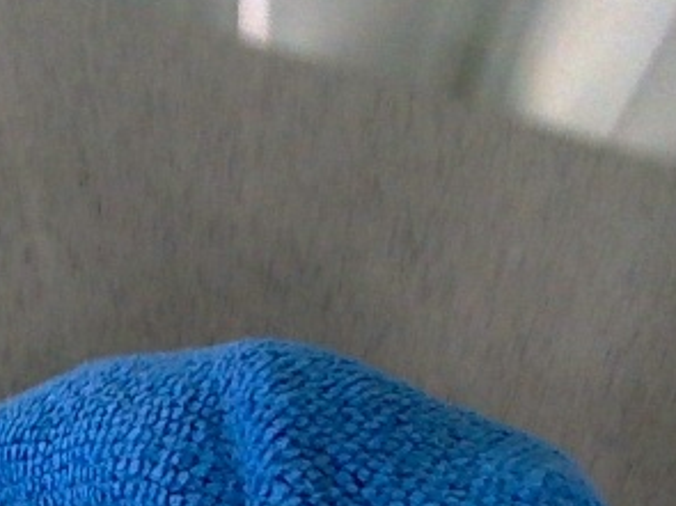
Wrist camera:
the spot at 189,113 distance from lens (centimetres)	41.9
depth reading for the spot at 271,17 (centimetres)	44.2
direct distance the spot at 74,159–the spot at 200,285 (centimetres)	8.7
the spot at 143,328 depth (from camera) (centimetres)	35.5
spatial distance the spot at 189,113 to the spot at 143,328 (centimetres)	11.3
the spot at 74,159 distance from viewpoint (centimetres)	39.9
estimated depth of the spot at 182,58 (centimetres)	43.8
